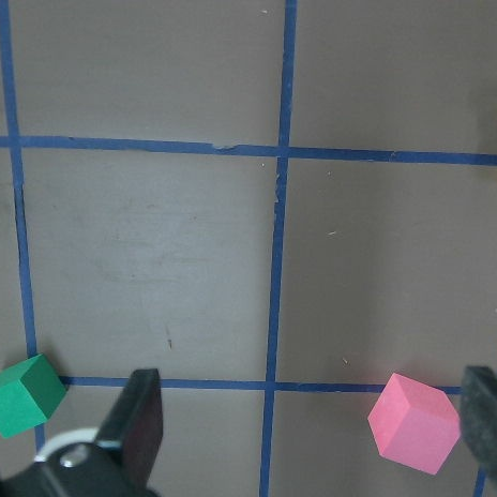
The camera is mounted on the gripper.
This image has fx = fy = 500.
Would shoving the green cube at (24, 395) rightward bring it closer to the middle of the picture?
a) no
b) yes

b

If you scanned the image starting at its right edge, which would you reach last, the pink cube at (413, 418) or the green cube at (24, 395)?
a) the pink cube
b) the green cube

b

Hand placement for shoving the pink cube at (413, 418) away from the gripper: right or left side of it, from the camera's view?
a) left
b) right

a

